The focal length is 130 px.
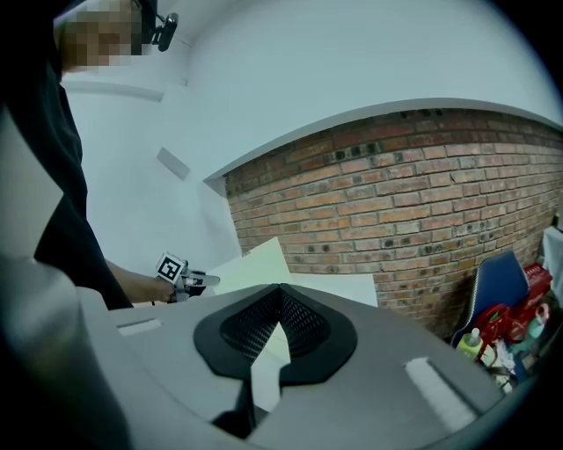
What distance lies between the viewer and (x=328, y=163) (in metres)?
0.538

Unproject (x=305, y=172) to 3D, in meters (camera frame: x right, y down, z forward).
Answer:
(0.113, -0.225, 0.594)

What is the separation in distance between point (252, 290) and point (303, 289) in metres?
0.038

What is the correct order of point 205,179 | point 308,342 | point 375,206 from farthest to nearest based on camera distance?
point 205,179, point 375,206, point 308,342

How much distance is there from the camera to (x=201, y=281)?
1.145 feet

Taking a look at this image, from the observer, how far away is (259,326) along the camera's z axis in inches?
3.08

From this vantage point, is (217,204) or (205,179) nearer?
(205,179)

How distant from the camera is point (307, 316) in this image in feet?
0.229

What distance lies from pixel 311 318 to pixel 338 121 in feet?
1.901

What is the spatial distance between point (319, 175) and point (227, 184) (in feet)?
1.980

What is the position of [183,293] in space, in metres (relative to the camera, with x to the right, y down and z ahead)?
(-0.284, 0.213, 0.304)

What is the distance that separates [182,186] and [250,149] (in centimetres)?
56.1

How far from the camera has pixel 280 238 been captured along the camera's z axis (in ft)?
2.414

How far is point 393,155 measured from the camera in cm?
40.6

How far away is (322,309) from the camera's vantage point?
0.219 feet

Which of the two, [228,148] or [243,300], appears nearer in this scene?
[243,300]

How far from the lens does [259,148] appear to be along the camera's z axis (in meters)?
0.519
